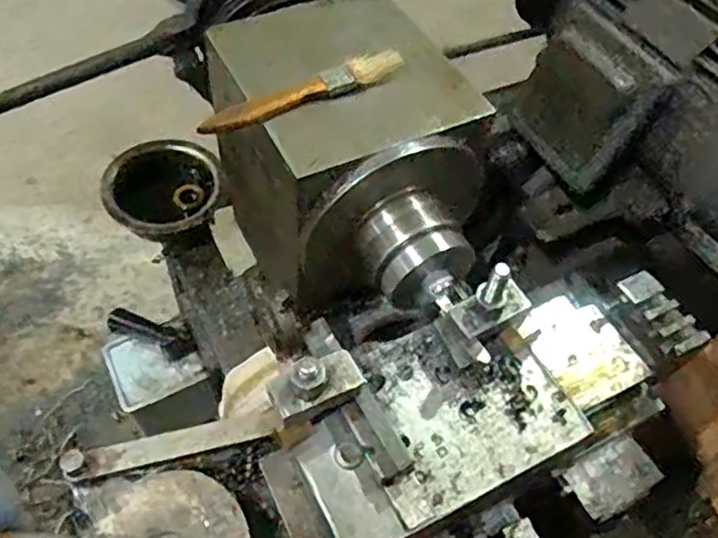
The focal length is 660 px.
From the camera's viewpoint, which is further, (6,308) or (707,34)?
(6,308)

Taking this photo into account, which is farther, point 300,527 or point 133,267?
point 133,267

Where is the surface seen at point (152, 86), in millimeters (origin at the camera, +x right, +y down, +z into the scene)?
(-580, -511, 1790)

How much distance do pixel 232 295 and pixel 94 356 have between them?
907mm

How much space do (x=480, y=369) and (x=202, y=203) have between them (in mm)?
402

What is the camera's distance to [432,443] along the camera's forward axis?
42.3 centimetres

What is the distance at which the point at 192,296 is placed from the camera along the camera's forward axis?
723 millimetres

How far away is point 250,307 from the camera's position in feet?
2.286

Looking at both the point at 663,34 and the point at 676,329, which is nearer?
the point at 676,329

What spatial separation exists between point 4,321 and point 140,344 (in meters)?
0.978

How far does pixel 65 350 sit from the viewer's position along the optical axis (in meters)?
1.421

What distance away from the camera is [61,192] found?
1826 mm

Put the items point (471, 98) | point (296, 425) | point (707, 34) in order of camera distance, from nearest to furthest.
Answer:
point (296, 425) → point (471, 98) → point (707, 34)

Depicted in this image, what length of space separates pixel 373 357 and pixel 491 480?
0.344 feet

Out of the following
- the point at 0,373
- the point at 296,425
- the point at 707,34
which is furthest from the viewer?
the point at 0,373

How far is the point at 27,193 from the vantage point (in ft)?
5.932

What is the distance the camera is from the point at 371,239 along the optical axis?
460mm

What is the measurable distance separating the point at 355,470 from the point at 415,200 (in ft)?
0.596

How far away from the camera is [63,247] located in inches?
63.84

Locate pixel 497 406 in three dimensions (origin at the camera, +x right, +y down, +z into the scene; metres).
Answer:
(0.089, 0.089, 0.439)

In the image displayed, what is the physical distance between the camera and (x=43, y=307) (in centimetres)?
152.2

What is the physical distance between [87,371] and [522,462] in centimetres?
124.9

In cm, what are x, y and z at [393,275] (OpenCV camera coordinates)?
(2.3, 0.4, 44.8)
